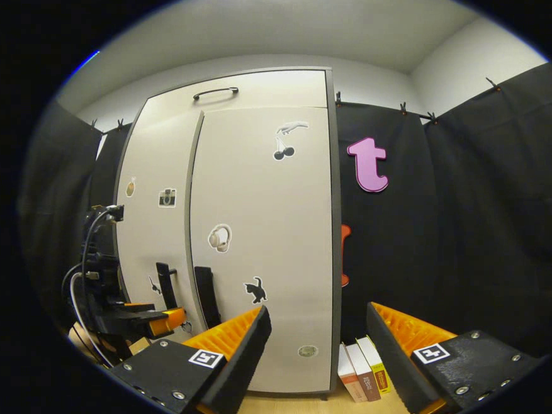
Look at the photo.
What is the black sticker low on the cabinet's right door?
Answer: It is a sticker of a black cat.
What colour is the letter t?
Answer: Pinkish purple
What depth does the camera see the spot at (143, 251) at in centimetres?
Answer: 36.3 cm, roughly.
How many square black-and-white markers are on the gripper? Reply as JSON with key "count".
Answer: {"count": 2}
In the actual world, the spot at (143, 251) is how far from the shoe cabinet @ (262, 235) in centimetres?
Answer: Estimated: 28.0 cm.
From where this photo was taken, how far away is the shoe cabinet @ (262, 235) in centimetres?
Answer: The shoe cabinet @ (262, 235) sits about 33.7 cm away.
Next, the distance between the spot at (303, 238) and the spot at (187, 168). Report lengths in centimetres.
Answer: Around 27.6 cm, point to point.
